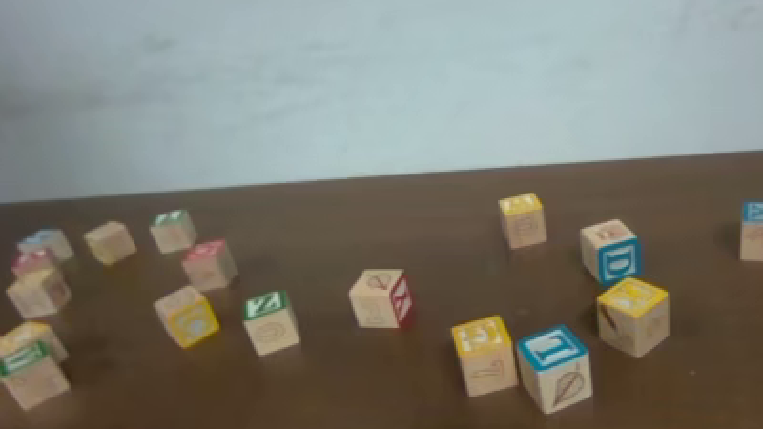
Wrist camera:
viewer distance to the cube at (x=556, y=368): 323 millimetres.
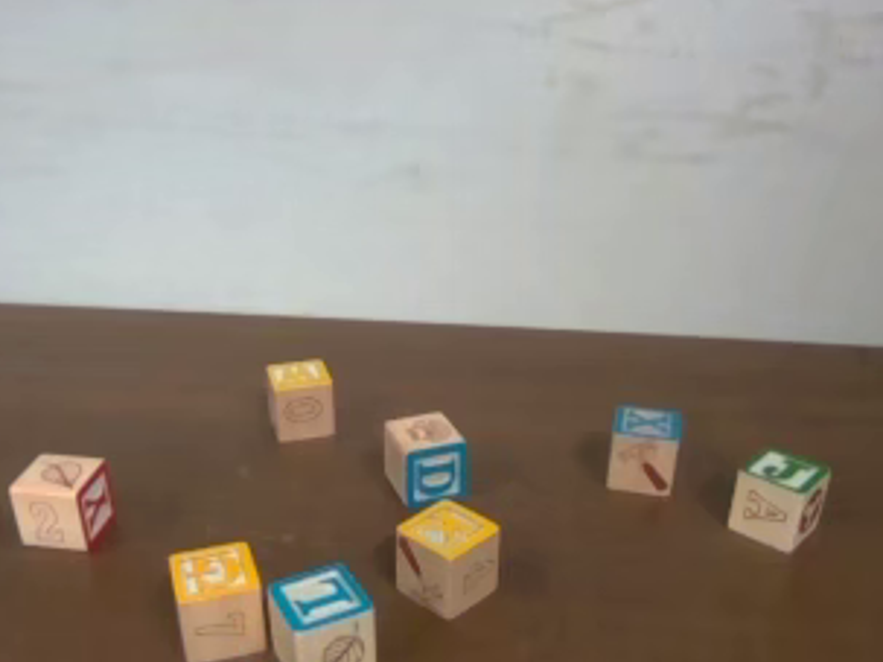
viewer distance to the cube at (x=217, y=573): 350 millimetres.
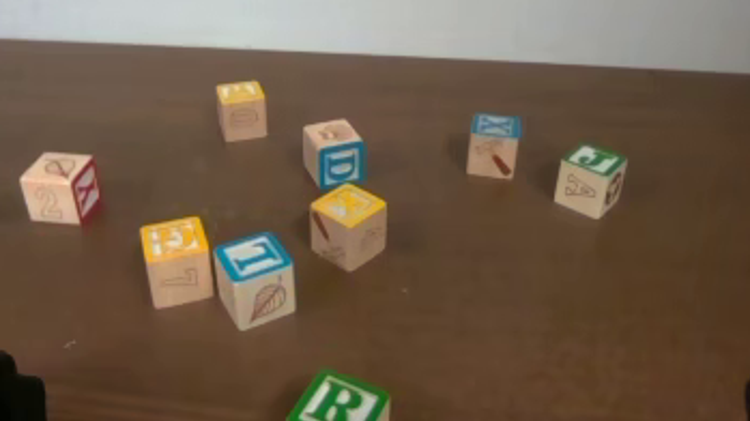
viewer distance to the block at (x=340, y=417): 256 millimetres.
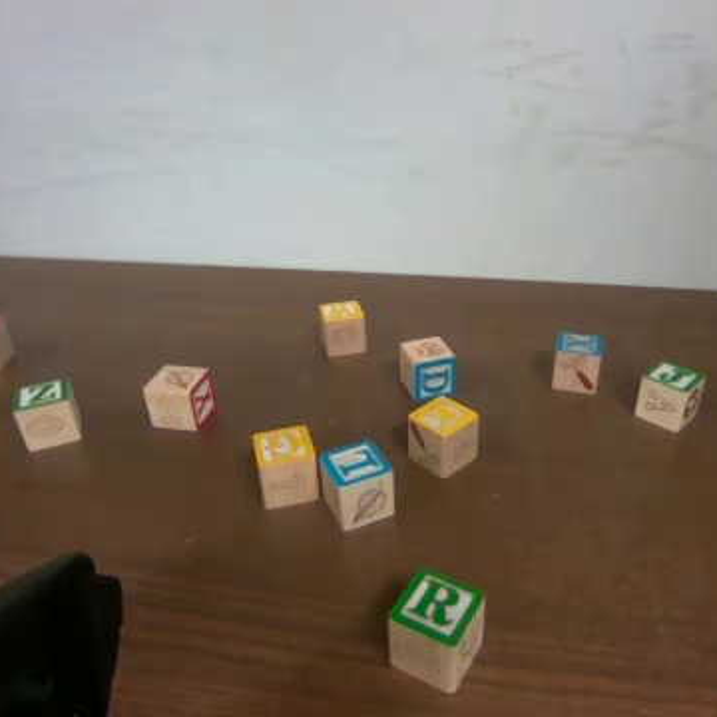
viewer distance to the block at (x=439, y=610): 258 millimetres.
